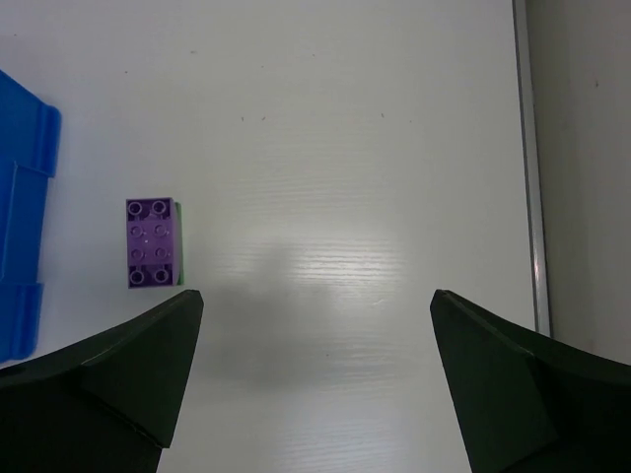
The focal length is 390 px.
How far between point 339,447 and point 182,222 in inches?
8.40

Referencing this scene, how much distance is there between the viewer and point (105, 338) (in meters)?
0.094

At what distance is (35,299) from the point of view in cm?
27.6

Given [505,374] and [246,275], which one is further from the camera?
[246,275]

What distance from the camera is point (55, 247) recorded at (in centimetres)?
28.7

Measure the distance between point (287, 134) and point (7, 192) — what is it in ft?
0.622

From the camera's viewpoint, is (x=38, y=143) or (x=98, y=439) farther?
(x=38, y=143)

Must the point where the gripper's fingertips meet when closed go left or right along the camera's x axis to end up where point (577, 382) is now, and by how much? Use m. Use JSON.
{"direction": "right", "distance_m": 0.047}

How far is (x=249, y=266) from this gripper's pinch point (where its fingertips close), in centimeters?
16.3

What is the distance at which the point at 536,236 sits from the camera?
1.098 feet

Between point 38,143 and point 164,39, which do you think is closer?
point 38,143

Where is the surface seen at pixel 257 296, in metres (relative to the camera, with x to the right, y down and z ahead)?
(-0.050, 0.043, 0.302)

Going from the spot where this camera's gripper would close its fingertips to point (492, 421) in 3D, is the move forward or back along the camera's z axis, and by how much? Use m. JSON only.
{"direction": "back", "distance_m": 0.051}

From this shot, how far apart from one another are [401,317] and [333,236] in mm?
85

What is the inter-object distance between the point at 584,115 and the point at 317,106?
22.5 cm

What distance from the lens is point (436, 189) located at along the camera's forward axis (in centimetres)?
32.6

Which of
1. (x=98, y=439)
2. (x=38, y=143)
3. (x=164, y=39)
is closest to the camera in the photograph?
(x=98, y=439)

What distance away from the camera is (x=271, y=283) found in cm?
30.4

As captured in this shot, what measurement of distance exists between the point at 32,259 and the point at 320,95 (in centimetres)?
25.0

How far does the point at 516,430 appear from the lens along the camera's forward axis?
0.283 ft

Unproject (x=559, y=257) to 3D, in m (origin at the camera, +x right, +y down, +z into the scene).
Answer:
(0.210, 0.014, 0.341)

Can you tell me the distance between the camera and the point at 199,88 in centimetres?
30.9

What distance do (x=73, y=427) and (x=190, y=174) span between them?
253 millimetres

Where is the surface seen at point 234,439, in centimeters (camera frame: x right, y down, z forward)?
(-6.7, 15.0, 29.1)

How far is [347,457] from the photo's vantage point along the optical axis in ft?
0.985

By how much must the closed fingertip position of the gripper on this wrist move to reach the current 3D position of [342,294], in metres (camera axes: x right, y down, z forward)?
(0.019, 0.020, 0.161)

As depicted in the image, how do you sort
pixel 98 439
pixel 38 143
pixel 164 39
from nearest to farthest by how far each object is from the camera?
1. pixel 98 439
2. pixel 38 143
3. pixel 164 39
